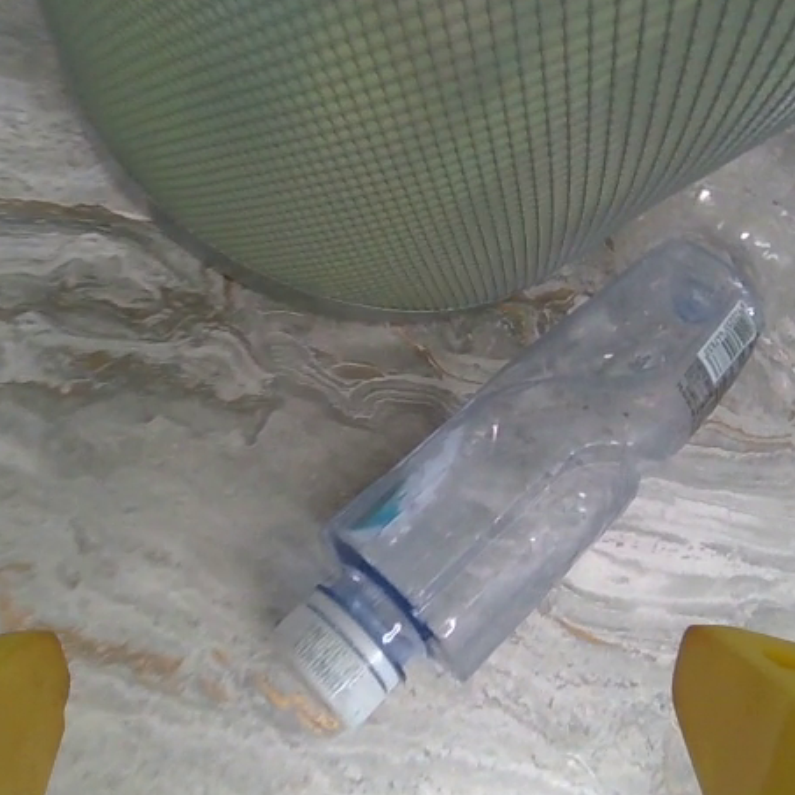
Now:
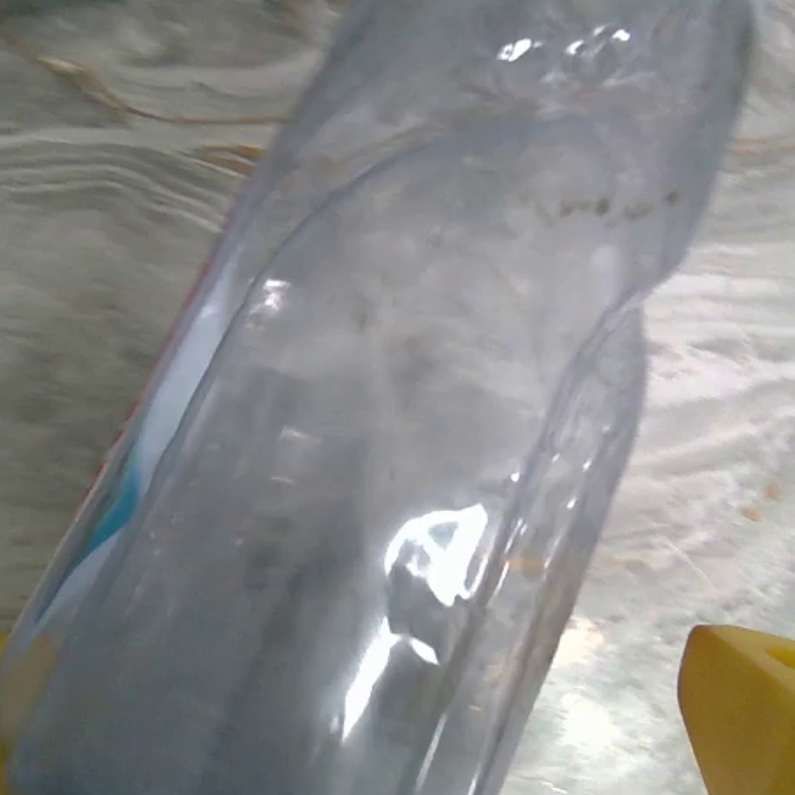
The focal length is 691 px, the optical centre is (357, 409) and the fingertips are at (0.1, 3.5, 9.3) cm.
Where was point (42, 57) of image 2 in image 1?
[412, 342]
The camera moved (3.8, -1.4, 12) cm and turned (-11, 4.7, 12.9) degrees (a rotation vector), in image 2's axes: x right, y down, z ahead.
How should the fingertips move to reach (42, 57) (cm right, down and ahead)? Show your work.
Same point in image 1: (412, 342)
Lens distortion: small
Corrected for the turn = (412, 342) rotated by (11, -4.7, -12.9) degrees = (324, 201)
Parallax in x = 324 − 42 = 282 px
Pixels from centre = 324 − 357 = -33 px
Depth = (focal length × move right − pixels from centre × move ahead) ÷ parallax = (691 × 3.8 − (-33) × 12) ÷ 282 = (2625.8 − (-396)) ÷ 282 = 3021.8 ÷ 282 = 10.7 cm
Right of the camera = (x − centre x) × depth ÷ focal length = (42 − 357) × 10.7 ÷ 691 = -4.9 cm
Down from the camera = (y − centre y) × depth ÷ focal length = (57 − 409) × 10.7 ÷ 691 = -5.5 cm
From the fingertips = (right, down, depth) − fingertips = (-4.9, -5.5, 10.7) − (0.1, 3.5, 9.3) = (-5.0, -9.0, 1.4) cm
Between the fingers? no
